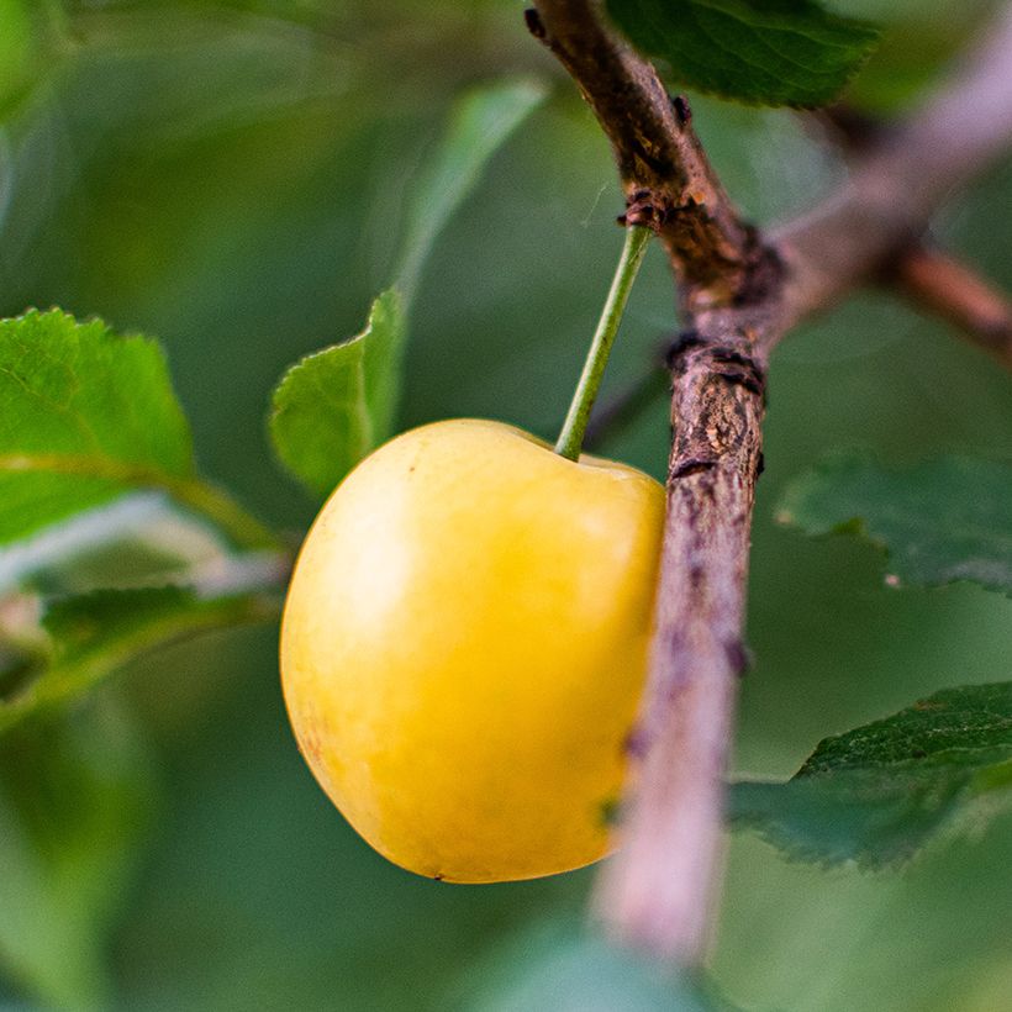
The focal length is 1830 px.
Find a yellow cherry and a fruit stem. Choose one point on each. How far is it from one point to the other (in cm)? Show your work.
Yellow cherry: pixel (474, 649), depth ≈ 9.8 cm
Fruit stem: pixel (602, 343), depth ≈ 10.7 cm
Difference in the image plane ≈ 1.9 cm
Depth difference = 10.7 - 9.8 = 0.9 cm
Total distance = sqrt(difference in the image plane^2 + depth difference^2) = sqrt(1.9^2 + 0.9^2) = 2.1 cm
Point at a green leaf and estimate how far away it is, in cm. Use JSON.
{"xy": [373, 358], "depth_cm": 12.2}
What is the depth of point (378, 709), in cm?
9.9
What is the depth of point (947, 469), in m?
0.135
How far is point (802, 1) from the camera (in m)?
0.102
